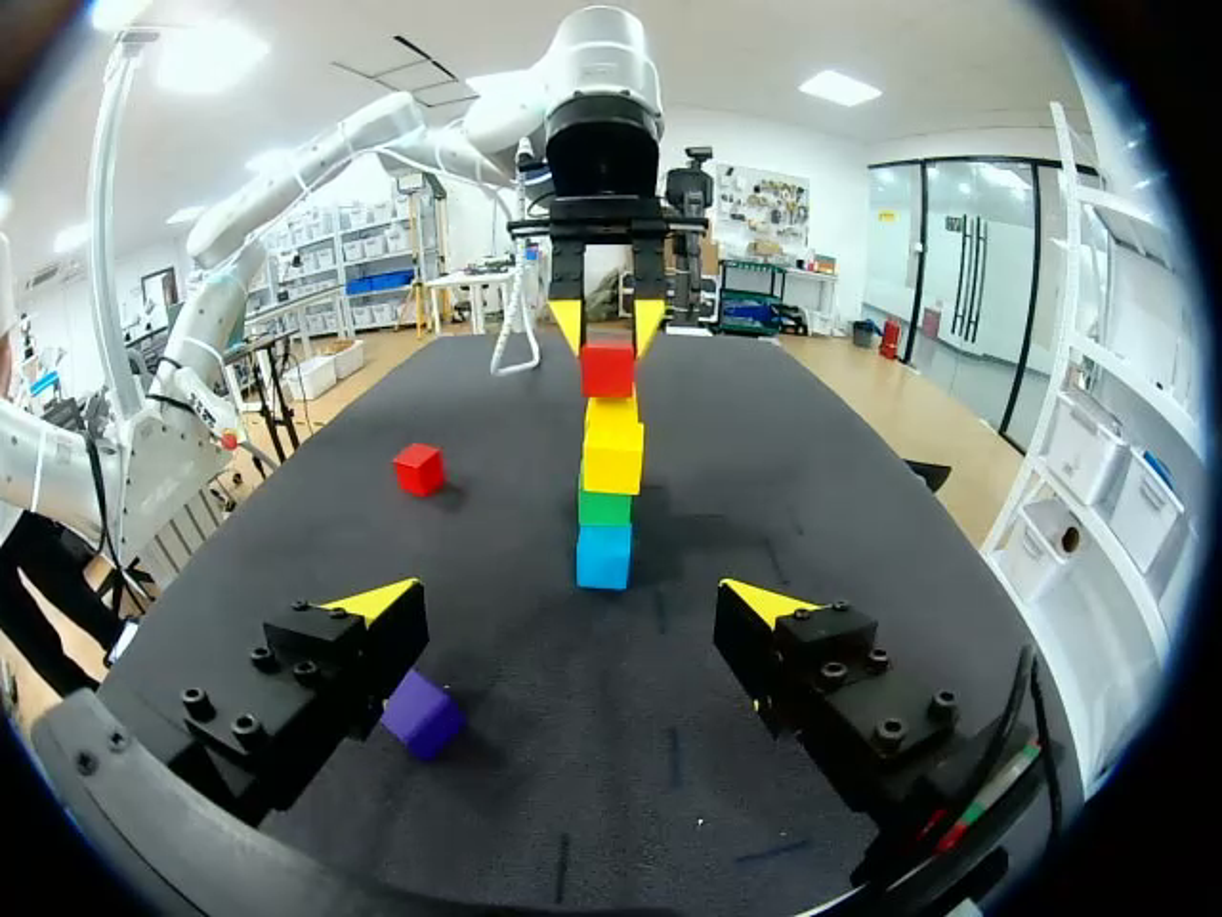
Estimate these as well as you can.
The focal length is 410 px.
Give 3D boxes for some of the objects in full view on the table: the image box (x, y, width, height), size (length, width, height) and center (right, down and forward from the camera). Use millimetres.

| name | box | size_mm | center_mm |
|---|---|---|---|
| blue cube | [577, 525, 55, 65] | [28, 21, 31] | [-4, 61, 233] |

